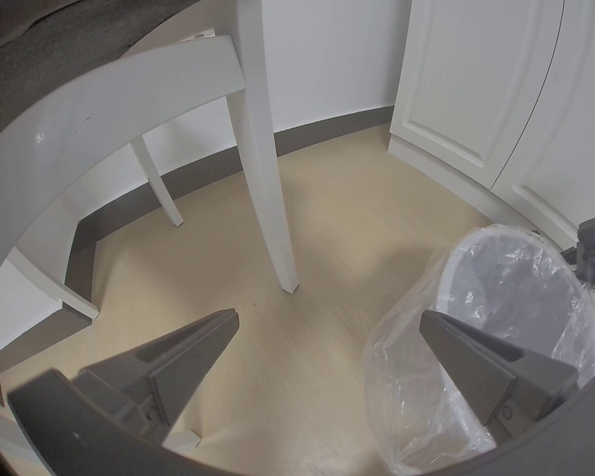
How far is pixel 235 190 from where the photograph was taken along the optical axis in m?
0.599

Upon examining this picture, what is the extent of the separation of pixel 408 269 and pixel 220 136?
2.054ft

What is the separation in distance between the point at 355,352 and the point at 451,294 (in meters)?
0.239

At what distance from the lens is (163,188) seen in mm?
435

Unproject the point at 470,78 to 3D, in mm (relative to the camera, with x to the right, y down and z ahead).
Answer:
(424, -394, 288)

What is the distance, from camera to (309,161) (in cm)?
67.2

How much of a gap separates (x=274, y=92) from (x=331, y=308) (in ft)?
2.027

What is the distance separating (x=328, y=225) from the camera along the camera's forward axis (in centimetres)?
49.0

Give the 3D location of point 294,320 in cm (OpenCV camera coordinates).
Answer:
(-0.8, 15.2, 36.1)

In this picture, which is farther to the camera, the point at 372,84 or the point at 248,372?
the point at 372,84

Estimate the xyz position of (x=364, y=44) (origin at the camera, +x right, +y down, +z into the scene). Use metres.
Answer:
(0.226, -0.709, 0.508)

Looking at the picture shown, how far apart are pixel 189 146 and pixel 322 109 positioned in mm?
480

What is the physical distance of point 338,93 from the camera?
62.6 centimetres

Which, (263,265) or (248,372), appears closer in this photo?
(248,372)

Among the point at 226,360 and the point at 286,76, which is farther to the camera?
the point at 286,76

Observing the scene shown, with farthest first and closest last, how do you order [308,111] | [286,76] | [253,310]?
[308,111] > [286,76] > [253,310]

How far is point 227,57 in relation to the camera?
95 mm

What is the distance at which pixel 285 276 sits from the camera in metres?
0.340

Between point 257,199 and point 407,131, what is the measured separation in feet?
2.020

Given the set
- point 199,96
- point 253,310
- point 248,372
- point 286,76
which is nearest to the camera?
point 199,96

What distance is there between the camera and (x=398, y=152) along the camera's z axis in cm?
64.6

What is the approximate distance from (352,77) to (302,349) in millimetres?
870

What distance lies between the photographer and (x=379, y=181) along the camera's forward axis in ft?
1.918
